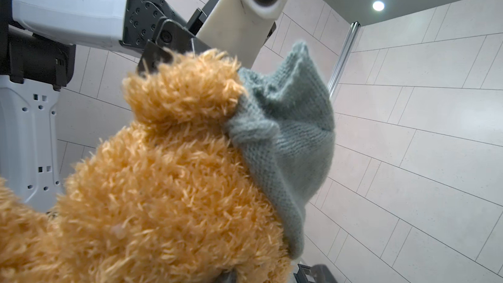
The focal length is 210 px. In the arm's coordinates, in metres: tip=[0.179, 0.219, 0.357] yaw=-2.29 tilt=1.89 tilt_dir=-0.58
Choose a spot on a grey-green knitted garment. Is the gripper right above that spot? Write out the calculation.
Grey-green knitted garment: pixel (270, 145)
Where the gripper would land: (268, 278)
Error right in the image ~ -0.021 m
Error up in the image ~ -0.005 m (as if seen from straight overhead; perspective puts the point's pixel above the landing spot)
Image right, in the arm's axes = (cos(yaw), sin(yaw)) = (cos(-2.29), sin(-2.29)) = (-0.659, -0.752)
Image up, in the arm's axes = (-sin(yaw), cos(yaw)) = (0.752, -0.659)
Move = error right * image right + error up * image up = -0.021 * (-0.659, -0.752) + (-0.005) * (0.752, -0.659) = (0.010, 0.019) m
New position = tip + move = (0.179, 0.219) + (0.010, 0.019) = (0.189, 0.238) m
Distance to move = sqrt(0.010**2 + 0.019**2) = 0.021 m
Lined up (within 0.02 m)? 0.021 >= 0.02, so no
